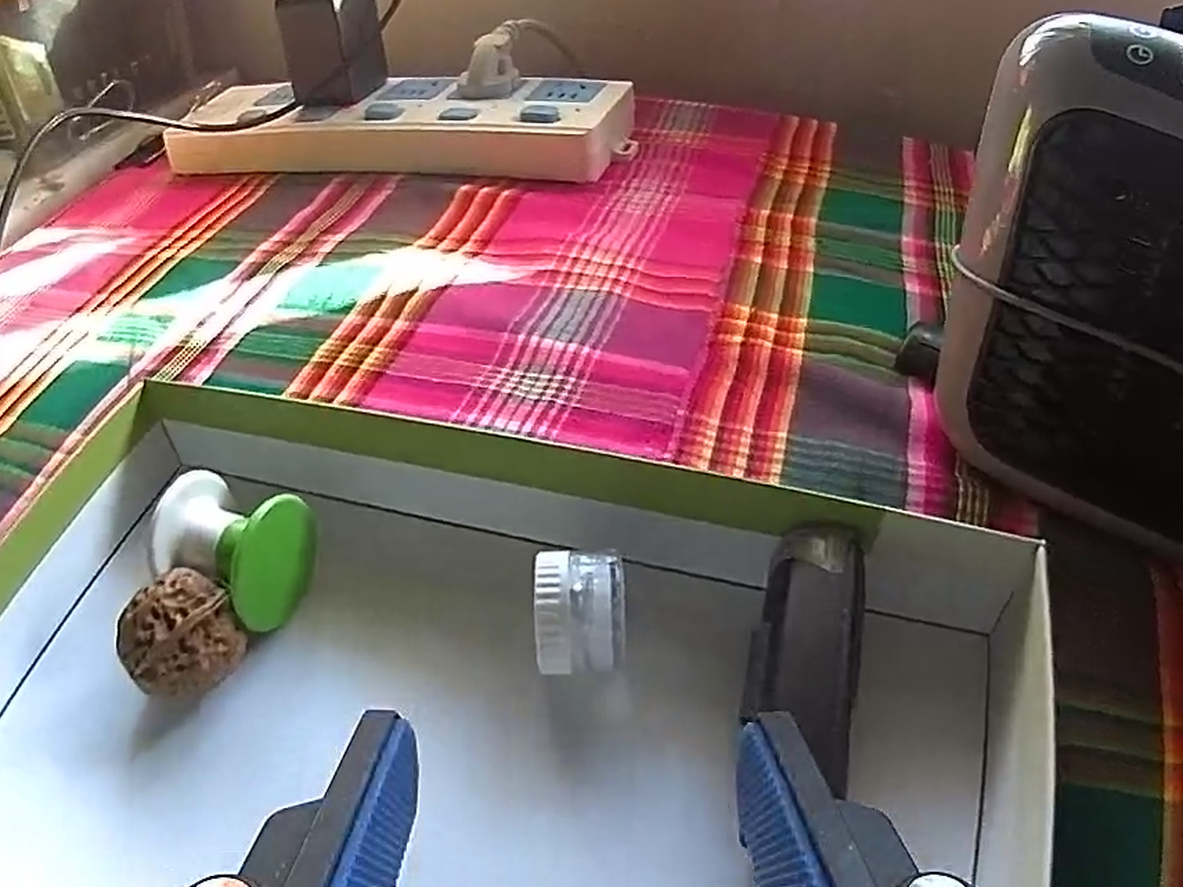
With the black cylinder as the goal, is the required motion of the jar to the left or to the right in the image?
Right.
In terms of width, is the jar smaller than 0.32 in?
No.
